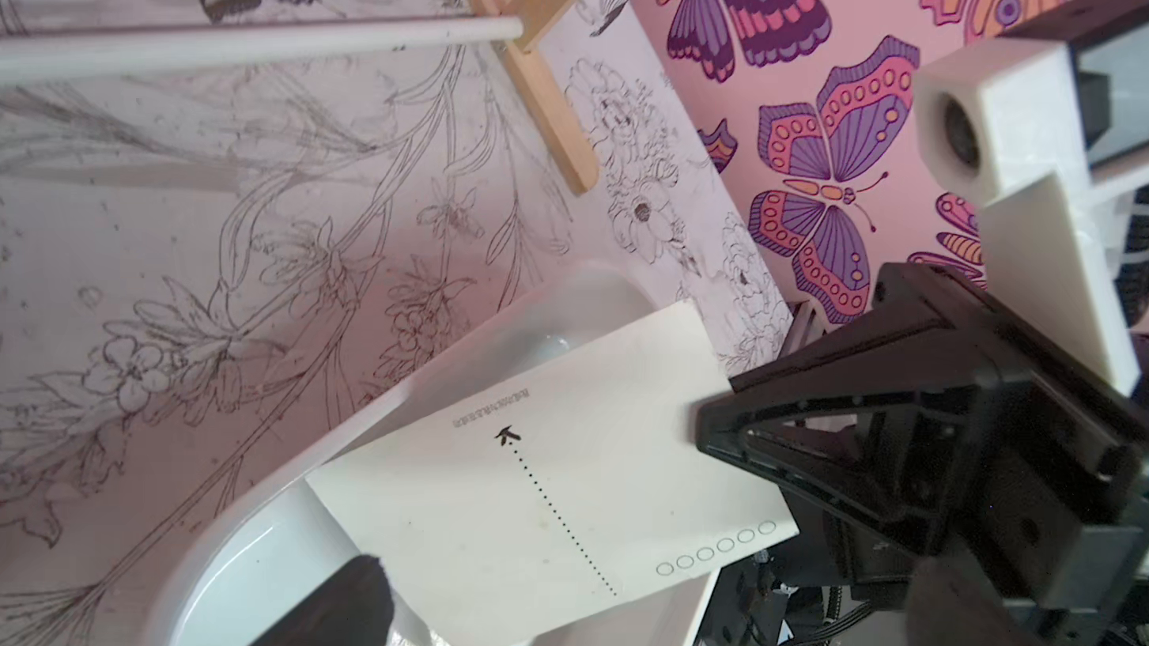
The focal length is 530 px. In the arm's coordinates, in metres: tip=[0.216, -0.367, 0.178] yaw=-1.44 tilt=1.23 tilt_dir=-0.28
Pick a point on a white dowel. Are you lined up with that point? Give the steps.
White dowel: pixel (168, 51)
Where the gripper would land if lowered vertically: (299, 621)
Offset right in the image ≈ -0.110 m
Offset up in the image ≈ 0.172 m
Image right, in the arm's axes = (cos(yaw), sin(yaw)) = (cos(-1.44), sin(-1.44)) = (0.130, -0.991)
Image up, in the arm's axes = (-sin(yaw), cos(yaw)) = (0.991, 0.130)
Move = offset right × image right + offset up × image up = -0.110 × (0.130, -0.991) + 0.172 × (0.991, 0.130) = (0.156, 0.131) m
Target = tip + move = (0.216, -0.367) + (0.156, 0.131) = (0.372, -0.236) m
Length of the move = √(0.156² + 0.131²) = 0.204 m
Lined up (within 0.02 m)? 0.204 ≥ 0.02, so no
